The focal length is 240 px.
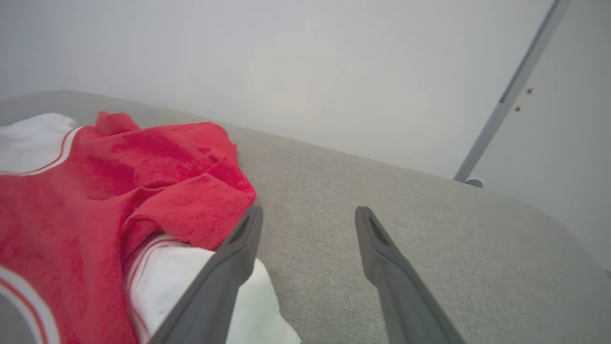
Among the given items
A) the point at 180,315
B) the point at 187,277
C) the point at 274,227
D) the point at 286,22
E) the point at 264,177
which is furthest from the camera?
the point at 286,22

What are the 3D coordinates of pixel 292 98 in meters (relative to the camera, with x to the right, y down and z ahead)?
(-0.025, -0.168, 0.543)

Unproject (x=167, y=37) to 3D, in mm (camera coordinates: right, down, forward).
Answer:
(-323, -318, 549)

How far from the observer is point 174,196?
7.02 inches

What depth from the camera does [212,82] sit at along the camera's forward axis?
0.581 m

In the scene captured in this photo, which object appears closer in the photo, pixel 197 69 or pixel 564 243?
pixel 564 243

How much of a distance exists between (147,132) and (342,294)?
0.808 feet

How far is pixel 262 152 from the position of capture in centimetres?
35.4

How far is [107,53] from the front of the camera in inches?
24.50

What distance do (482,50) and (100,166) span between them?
583mm

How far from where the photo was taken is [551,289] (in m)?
0.219

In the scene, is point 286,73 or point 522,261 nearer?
point 522,261

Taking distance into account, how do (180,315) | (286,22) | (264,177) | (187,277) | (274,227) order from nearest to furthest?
(180,315) → (187,277) → (274,227) → (264,177) → (286,22)

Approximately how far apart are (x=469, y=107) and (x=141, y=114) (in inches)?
25.06

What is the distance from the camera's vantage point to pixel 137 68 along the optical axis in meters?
0.620

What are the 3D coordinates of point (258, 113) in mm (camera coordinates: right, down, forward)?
(-112, -144, 588)

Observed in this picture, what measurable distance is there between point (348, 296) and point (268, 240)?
0.278 ft

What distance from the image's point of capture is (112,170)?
23.1 centimetres

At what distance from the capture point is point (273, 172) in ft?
1.024

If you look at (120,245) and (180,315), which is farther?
(120,245)

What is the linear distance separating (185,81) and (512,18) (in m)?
0.688

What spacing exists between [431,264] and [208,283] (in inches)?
8.74

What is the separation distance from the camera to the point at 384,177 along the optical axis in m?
0.339
